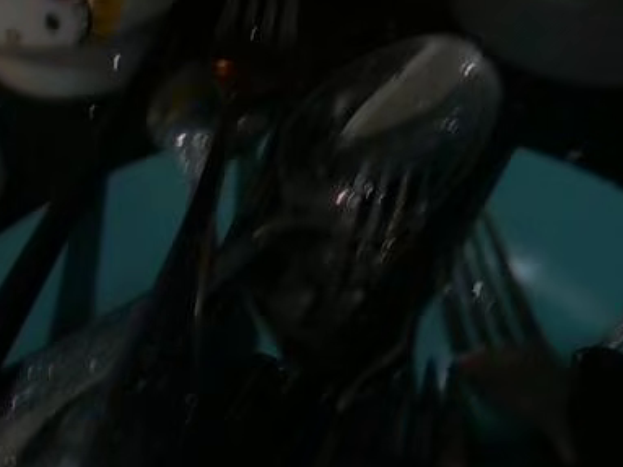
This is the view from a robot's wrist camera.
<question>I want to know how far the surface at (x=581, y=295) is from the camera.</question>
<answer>15.5 cm</answer>
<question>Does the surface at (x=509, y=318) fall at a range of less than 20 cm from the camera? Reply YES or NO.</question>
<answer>YES</answer>
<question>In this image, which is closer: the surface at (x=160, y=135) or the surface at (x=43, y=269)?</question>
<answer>The surface at (x=43, y=269)</answer>
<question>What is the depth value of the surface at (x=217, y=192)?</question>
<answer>17.1 cm</answer>
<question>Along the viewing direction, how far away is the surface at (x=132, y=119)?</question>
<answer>19.9 cm</answer>
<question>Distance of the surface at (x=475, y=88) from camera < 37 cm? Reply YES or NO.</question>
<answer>YES</answer>
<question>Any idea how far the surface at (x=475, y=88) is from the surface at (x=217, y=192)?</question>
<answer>7.3 cm</answer>
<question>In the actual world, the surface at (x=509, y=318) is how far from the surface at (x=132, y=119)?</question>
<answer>12.1 cm</answer>
